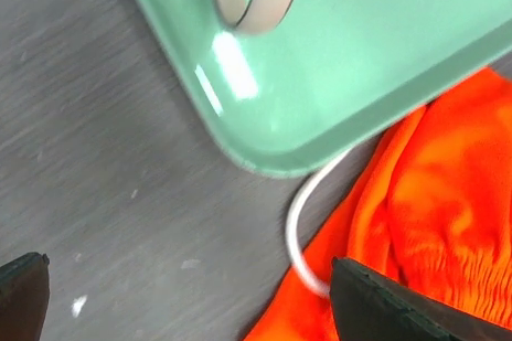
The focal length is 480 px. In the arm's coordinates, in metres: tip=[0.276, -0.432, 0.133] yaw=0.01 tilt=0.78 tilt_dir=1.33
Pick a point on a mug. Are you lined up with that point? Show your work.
Mug: at (253, 16)
Going straight down, the gripper lands at: (143, 218)
Gap right in the picture ≈ 0.032 m
Gap up in the picture ≈ 0.086 m
Picture right, in the arm's axes = (cos(yaw), sin(yaw)) = (cos(0.01), sin(0.01)) = (1.000, 0.010)
Picture up, in the arm's axes = (-sin(yaw), cos(yaw)) = (-0.010, 1.000)
Move = gap right · picture right + gap up · picture up = 0.032 · (1.000, 0.010) + 0.086 · (-0.010, 1.000) = (0.031, 0.086) m
Target = tip + move = (0.276, -0.432) + (0.031, 0.086) = (0.307, -0.346) m
Length of the move = √(0.031² + 0.086²) = 0.091 m
Lined up (within 0.02 m)? 0.091 ≥ 0.02, so no
